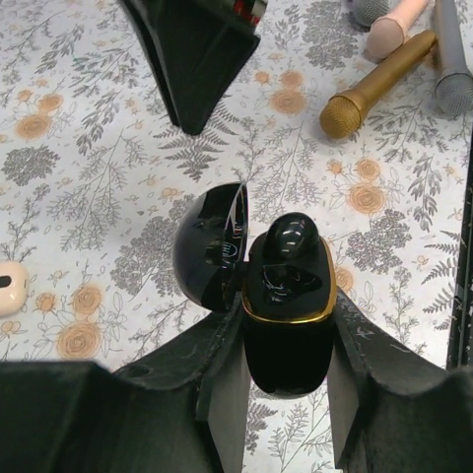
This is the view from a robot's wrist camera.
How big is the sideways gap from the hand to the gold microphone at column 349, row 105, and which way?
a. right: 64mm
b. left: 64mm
a

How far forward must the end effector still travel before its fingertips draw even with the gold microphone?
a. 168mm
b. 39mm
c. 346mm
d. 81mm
c

